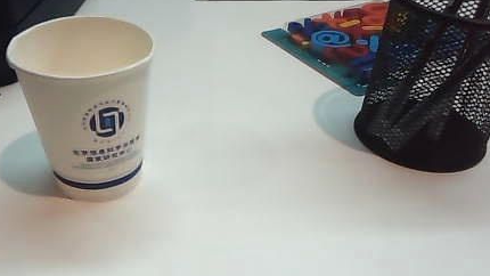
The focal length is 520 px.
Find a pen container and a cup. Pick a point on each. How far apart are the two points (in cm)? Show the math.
Pen container: pixel (447, 69), depth ≈ 28.2 cm
Cup: pixel (66, 94), depth ≈ 24.6 cm
Offset in the image plane ≈ 20.0 cm
Depth offset = 28.2 - 24.6 = 3.6 cm
Distance = sqrt(offset in the image plane^2 + depth offset^2) = sqrt(20.0^2 + 3.6^2) = 20.3 cm
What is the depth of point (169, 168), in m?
0.326
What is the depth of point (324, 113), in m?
0.376
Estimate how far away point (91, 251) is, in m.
0.271
